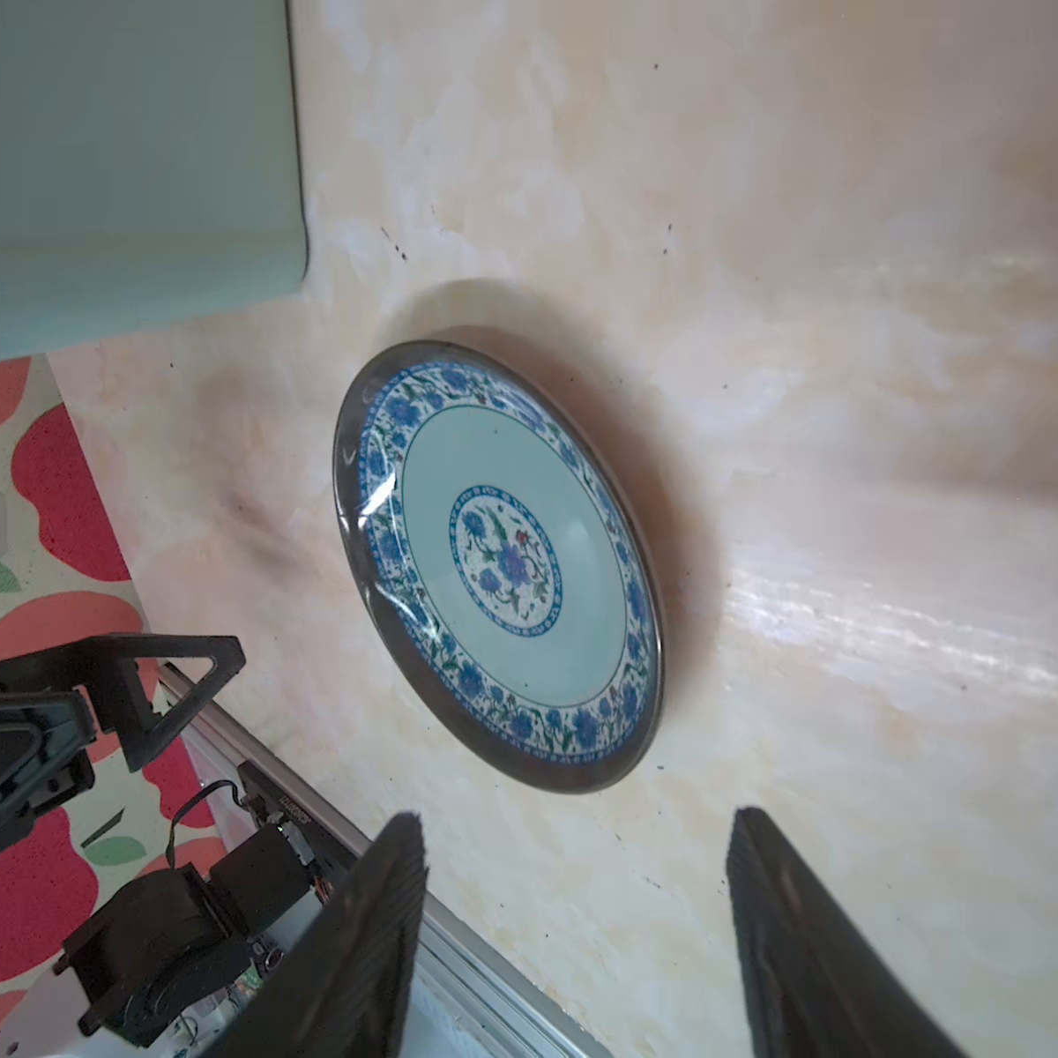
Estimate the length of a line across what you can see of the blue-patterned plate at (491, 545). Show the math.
Physical size ≈ 14.6 cm
Edges: (392, 348), (606, 784)
Apparent size = √((606 − 392)² + (784 − 348)²) = 486 px
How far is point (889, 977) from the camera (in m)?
0.062
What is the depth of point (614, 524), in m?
0.164
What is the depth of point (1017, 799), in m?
0.129
